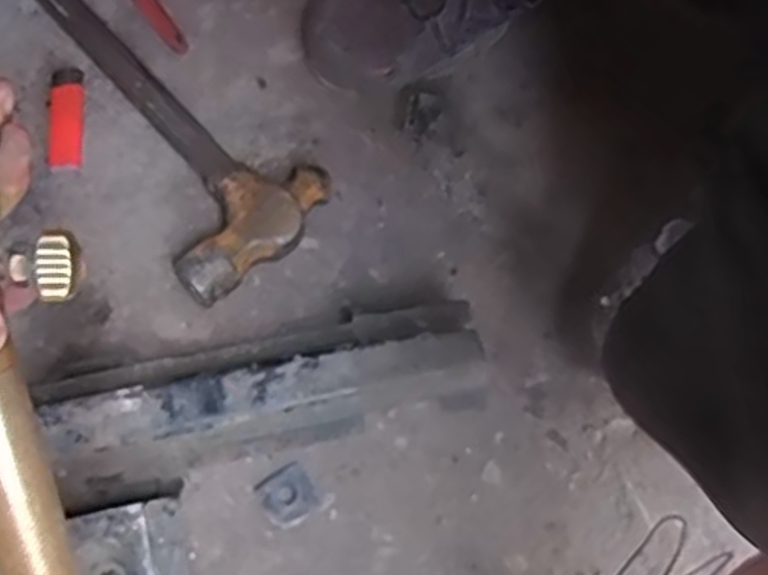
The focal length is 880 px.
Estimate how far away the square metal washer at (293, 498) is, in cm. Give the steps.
Endpoints: (264, 512), (312, 479)
True span ≈ 3.7 cm
Span in pixels = √((312 - 264)² + (512 - 479)²) = 58 px
Depth = focal length × true span / span in pixels = 880 × 3.7 / 58 = 56.1 cm
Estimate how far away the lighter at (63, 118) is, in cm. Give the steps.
Endpoints: (65, 68), (65, 169)
True span ≈ 7.4 cm
Span in pixels = 169 - 68 = 101 px
Depth = focal length × true span / span in pixels = 880 × 7.4 / 101 = 64.5 cm
